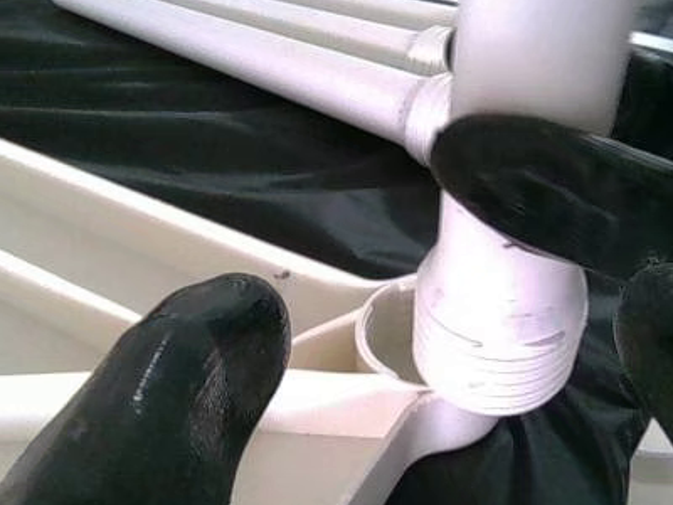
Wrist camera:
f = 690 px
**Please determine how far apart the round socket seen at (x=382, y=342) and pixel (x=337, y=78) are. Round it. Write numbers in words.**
nineteen centimetres

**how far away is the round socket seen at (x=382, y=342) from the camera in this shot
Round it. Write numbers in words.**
twenty-one centimetres

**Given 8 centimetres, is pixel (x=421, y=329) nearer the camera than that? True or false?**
false

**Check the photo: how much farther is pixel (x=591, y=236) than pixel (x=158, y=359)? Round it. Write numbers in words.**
six centimetres

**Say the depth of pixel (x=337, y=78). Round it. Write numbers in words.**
thirty-six centimetres

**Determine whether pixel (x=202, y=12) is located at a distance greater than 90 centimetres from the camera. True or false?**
false

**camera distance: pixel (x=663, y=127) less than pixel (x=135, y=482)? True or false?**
false

